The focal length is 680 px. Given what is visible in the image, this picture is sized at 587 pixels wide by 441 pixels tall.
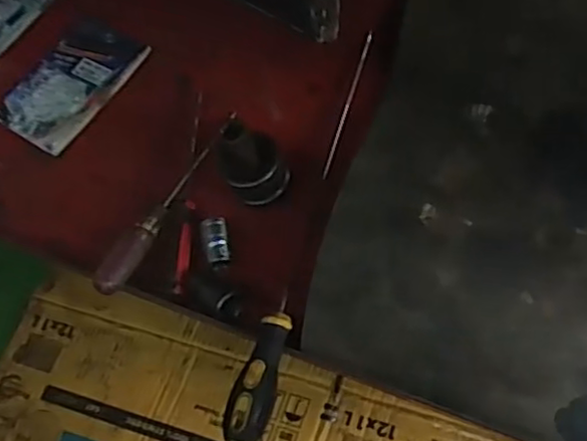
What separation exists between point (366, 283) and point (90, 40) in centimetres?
41.9

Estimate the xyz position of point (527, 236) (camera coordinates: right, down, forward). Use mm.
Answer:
(178, 12, 497)

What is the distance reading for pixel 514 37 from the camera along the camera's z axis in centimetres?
59.1

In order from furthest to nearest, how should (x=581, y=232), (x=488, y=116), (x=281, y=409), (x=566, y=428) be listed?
1. (x=281, y=409)
2. (x=488, y=116)
3. (x=581, y=232)
4. (x=566, y=428)

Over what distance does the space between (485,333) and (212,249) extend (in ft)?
0.763

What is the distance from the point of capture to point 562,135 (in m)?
0.547

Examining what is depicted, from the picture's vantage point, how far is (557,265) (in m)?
0.478

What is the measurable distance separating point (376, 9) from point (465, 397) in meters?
0.369

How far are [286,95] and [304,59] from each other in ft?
0.125

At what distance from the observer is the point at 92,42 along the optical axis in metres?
0.737

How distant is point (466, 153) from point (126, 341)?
0.403m

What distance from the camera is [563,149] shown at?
0.541 metres

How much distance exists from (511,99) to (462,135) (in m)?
0.058

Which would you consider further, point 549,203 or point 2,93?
point 2,93

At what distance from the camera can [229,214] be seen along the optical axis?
0.592 meters

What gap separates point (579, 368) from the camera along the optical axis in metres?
0.445

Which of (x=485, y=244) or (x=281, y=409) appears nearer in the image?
(x=485, y=244)

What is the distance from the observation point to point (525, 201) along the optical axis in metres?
0.521

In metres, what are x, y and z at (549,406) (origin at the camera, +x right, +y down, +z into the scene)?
(0.178, 0.130, 0.448)

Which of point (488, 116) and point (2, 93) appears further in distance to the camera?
point (2, 93)

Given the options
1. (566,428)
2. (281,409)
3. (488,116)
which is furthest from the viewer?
(281,409)

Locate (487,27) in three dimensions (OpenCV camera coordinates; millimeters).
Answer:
(174, -173, 599)

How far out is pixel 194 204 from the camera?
605mm
